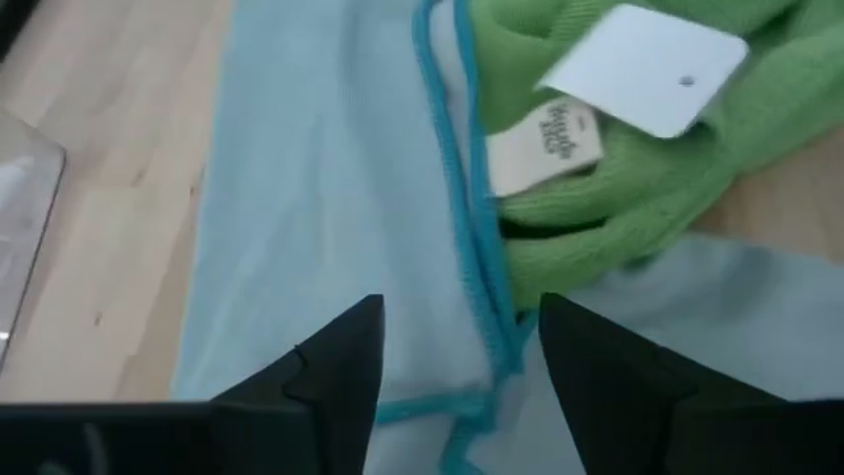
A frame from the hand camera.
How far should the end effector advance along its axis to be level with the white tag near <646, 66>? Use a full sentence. The gripper's remaining advance to be level with the white tag near <646, 66> is 4.3 cm.
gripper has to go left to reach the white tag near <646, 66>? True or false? false
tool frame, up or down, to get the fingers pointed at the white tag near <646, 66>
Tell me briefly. It's up.
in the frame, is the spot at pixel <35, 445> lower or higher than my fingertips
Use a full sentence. The spot at pixel <35, 445> is lower in the frame.
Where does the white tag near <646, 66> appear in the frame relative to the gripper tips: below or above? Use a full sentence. In the frame, the white tag near <646, 66> is above the gripper tips.
